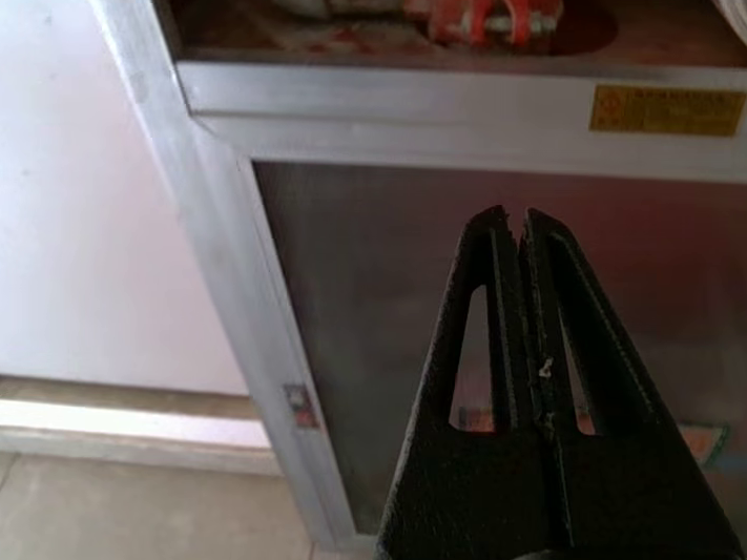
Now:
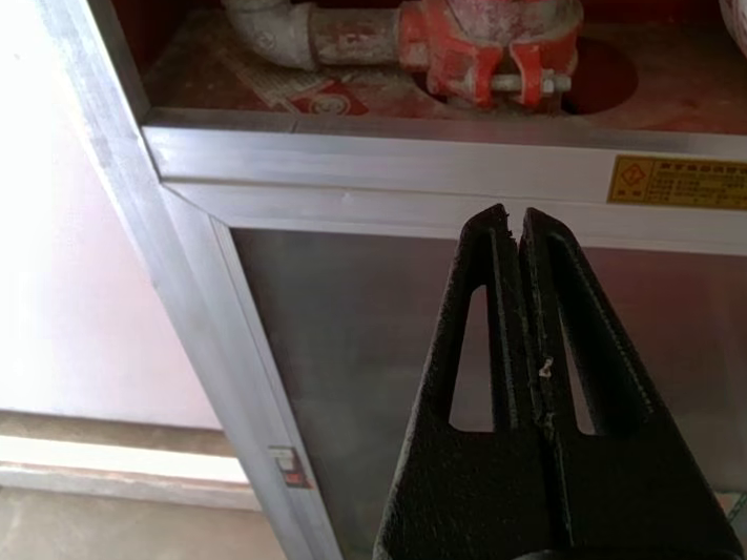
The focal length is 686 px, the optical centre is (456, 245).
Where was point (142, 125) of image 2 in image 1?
[176, 61]
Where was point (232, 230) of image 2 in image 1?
[254, 162]
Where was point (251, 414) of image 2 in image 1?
[266, 351]
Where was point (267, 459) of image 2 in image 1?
[279, 399]
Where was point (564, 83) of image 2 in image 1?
[550, 24]
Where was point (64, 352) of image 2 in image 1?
[83, 315]
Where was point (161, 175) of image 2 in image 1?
[191, 109]
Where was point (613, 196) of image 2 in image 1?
[594, 124]
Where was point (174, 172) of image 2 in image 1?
[203, 106]
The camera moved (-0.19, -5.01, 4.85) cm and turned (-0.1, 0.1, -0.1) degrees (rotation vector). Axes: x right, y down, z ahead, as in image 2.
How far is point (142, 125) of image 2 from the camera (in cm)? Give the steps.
Match in image 1: (176, 61)
Lens distortion: small
Without the rotation = (176, 61) rotated by (0.1, -0.1, 0.1) degrees = (175, 59)
Shift in y = 59 - 125 = -66 px
Pixels from centre = 59 - 245 = -186 px
Depth = (focal length * move down - pixels from centre * move ahead) / shift = (686 * (-5.01) - (-186) * 4.85) / (-66) = (-3436.86 - (-902.1)) / (-66) = -2534.76 / (-66) = 38.4 cm
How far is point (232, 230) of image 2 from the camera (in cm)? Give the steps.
Match in image 1: (254, 162)
Lens distortion: small
Without the rotation = (254, 162) rotated by (0.1, -0.1, 0.1) degrees = (253, 160)
Shift in y = 160 - 230 = -70 px
Pixels from centre = 160 - 245 = -85 px
Depth = (focal length * move down - pixels from centre * move ahead) / shift = (686 * (-5.01) - (-85) * 4.85) / (-70) = (-3436.86 - (-412.25)) / (-70) = -3024.61 / (-70) = 43.2 cm
